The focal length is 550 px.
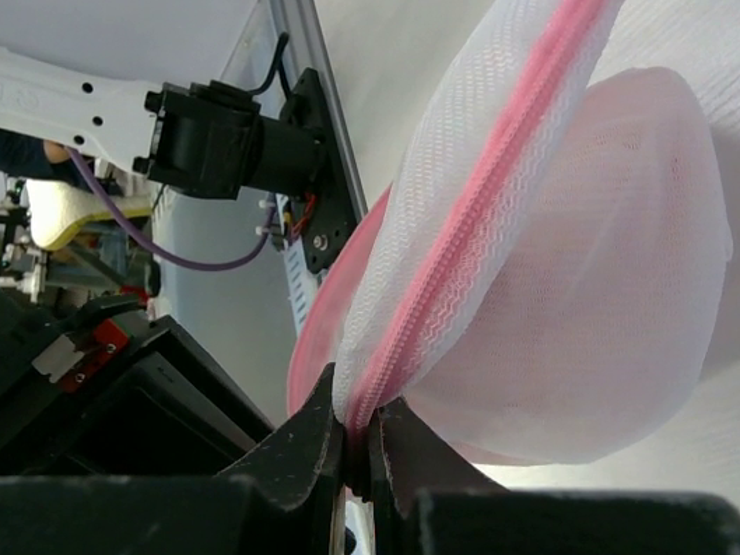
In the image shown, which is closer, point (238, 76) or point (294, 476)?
point (294, 476)

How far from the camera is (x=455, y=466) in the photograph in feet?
0.262

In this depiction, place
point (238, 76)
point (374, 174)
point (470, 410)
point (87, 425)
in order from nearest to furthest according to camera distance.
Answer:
point (87, 425)
point (470, 410)
point (374, 174)
point (238, 76)

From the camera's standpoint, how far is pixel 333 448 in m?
0.088

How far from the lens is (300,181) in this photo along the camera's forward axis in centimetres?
48.0

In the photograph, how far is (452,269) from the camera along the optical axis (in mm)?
102

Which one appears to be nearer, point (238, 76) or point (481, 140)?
point (481, 140)

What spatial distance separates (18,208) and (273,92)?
9.502ft

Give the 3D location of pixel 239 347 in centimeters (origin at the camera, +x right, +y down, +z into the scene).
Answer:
(-14.8, 8.0, 62.1)

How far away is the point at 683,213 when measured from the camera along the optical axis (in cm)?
17.3

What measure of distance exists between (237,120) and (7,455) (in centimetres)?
33.9

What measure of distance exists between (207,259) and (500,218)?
0.700 meters

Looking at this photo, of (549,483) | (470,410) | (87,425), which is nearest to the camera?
(87,425)

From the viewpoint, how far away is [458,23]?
36.8 cm

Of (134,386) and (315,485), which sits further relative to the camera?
(134,386)

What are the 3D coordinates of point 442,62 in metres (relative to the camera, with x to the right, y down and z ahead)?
(0.049, -0.146, 0.377)

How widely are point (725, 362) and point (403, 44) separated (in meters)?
0.317

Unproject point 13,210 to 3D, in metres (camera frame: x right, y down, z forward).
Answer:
(-1.898, -0.356, 2.915)

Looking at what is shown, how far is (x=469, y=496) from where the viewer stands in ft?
0.109

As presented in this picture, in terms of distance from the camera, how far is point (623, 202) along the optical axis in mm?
168

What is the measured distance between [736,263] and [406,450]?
0.614 feet

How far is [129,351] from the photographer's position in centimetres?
13.5
